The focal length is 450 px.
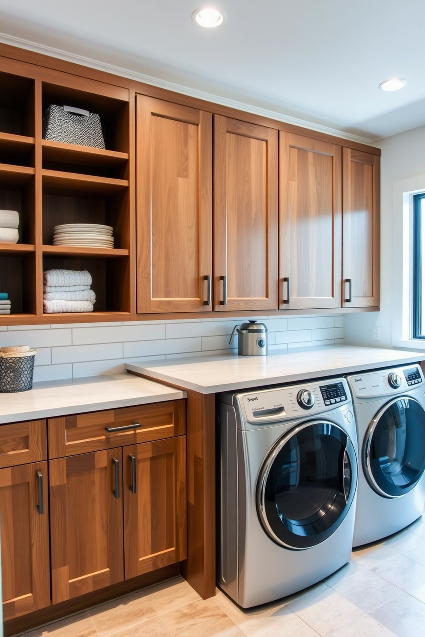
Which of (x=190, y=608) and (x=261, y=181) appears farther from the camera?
(x=261, y=181)

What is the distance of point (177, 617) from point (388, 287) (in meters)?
2.39

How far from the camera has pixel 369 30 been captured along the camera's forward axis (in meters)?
1.86

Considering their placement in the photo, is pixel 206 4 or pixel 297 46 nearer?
pixel 206 4

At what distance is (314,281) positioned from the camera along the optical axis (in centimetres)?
284

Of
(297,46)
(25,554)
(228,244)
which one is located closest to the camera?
(25,554)

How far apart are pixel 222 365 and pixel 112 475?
82 centimetres

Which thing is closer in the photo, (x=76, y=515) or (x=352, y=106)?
(x=76, y=515)

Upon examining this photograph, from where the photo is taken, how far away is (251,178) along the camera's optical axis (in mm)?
2541

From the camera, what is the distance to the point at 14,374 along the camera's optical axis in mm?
1960

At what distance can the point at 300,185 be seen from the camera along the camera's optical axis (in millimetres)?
2756

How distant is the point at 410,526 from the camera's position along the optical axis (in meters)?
2.59

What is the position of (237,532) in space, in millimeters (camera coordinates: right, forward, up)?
(107, 1885, -899)

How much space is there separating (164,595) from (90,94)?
7.48ft

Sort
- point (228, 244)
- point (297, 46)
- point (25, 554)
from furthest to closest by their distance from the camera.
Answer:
point (228, 244) → point (297, 46) → point (25, 554)

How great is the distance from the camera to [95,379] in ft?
7.55

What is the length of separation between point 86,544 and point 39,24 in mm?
2092

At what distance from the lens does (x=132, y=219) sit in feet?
7.02

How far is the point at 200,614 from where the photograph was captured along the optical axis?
1863mm

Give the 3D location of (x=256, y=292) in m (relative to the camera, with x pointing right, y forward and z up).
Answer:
(0.25, 2.59, 0.15)

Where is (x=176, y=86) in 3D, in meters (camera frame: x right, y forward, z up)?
(-0.19, 2.34, 1.21)

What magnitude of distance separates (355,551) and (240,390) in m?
1.14

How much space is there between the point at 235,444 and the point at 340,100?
1.99 meters
